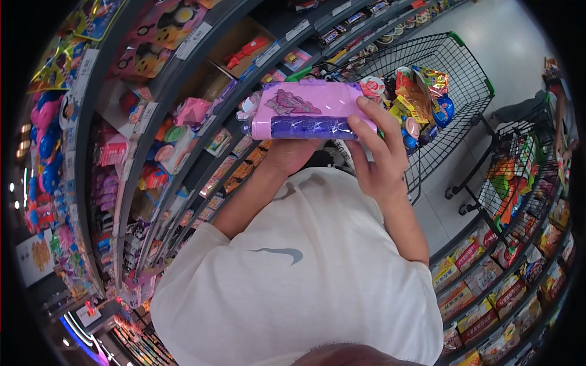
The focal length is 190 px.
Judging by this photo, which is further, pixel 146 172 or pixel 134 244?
pixel 134 244

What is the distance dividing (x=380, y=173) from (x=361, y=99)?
87mm

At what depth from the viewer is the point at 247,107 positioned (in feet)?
0.758

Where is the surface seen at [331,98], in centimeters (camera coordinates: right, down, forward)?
(4.4, -11.5, 21.5)

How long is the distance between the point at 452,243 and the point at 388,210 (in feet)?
4.670

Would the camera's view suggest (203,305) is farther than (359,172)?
No

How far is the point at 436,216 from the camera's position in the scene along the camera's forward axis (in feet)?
3.748

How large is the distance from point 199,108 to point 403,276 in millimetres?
678

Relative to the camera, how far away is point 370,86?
0.616 metres

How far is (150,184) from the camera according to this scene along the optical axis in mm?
624

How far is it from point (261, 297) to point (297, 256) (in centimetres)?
6.7

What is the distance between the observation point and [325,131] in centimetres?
19.5

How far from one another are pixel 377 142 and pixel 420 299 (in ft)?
0.739

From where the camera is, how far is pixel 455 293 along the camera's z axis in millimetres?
746

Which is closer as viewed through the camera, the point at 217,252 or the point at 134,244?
the point at 217,252

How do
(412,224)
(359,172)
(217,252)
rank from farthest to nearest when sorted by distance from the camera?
1. (412,224)
2. (359,172)
3. (217,252)

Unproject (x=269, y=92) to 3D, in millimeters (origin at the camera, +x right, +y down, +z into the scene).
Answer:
(-35, -128, 225)

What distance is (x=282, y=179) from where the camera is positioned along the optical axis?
339mm

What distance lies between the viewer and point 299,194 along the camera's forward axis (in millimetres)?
340

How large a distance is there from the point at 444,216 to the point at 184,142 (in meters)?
1.712

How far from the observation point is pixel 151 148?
0.558 m

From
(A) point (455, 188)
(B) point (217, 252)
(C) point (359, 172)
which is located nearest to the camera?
(B) point (217, 252)

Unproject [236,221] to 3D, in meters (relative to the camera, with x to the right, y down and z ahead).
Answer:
(-0.114, 0.062, 0.346)
